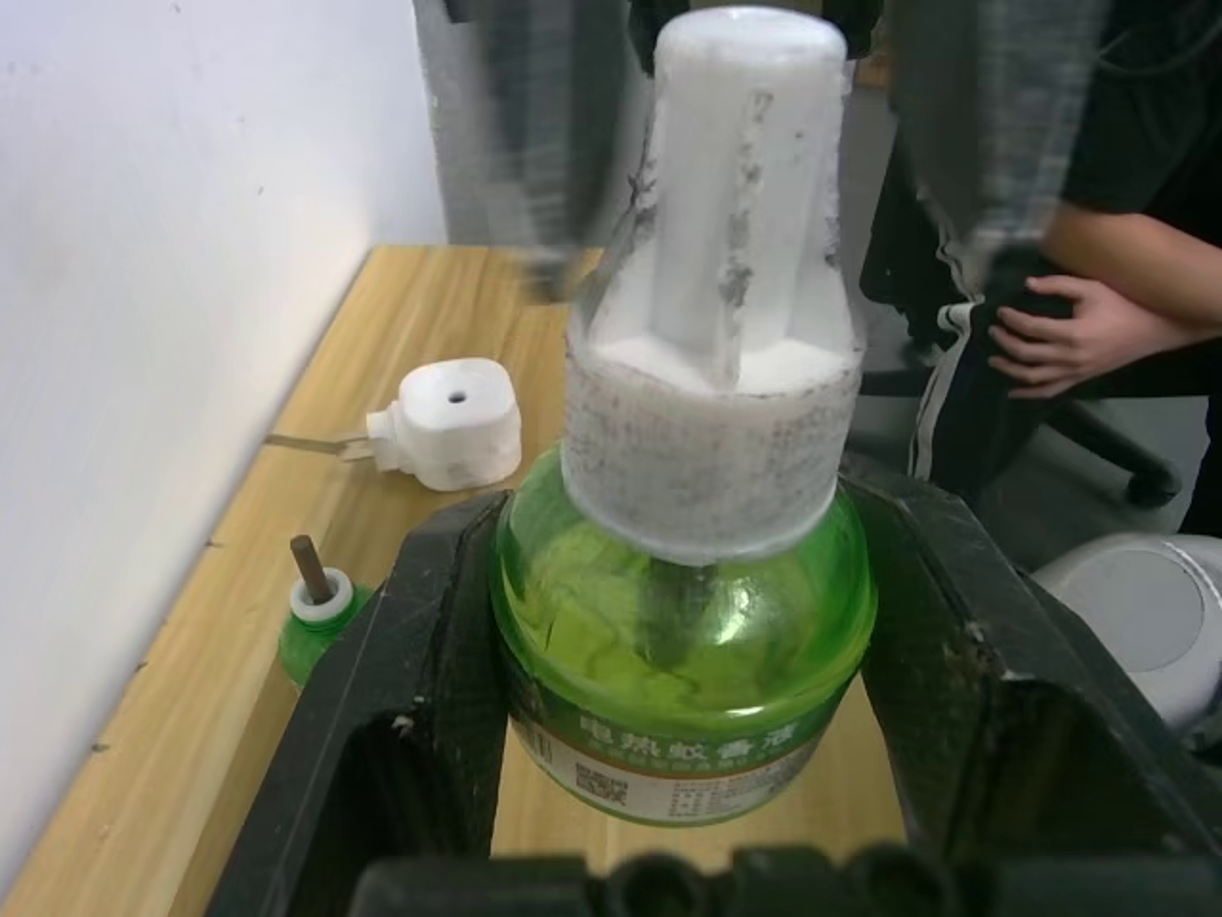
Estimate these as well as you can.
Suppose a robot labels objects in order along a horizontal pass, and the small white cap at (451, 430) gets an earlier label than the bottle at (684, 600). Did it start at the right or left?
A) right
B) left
B) left
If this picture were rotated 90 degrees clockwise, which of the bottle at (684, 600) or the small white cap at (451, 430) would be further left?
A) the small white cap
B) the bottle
B) the bottle
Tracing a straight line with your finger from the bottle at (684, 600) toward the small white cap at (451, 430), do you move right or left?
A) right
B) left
B) left
